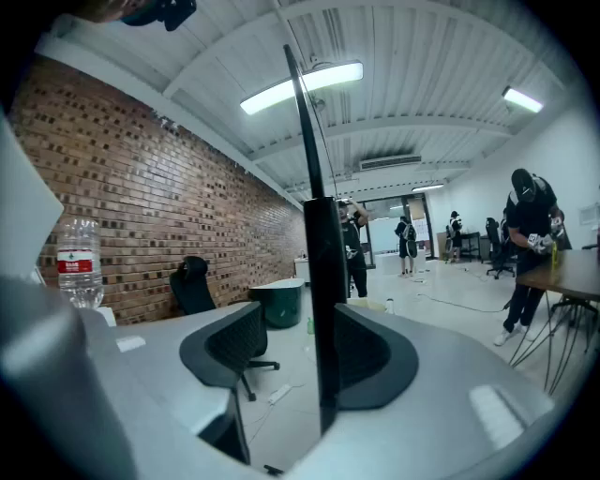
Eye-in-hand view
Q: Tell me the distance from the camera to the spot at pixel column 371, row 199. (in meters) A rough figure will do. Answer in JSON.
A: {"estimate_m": 4.0}
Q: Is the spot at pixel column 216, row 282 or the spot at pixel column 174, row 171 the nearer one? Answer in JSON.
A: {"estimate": "spot at pixel column 174, row 171"}
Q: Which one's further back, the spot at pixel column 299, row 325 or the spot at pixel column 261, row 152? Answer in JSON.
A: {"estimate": "spot at pixel column 261, row 152"}
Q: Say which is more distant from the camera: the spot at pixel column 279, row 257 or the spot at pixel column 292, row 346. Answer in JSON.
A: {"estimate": "spot at pixel column 279, row 257"}
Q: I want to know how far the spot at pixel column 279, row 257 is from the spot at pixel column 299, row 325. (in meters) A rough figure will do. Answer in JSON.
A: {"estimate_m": 1.3}
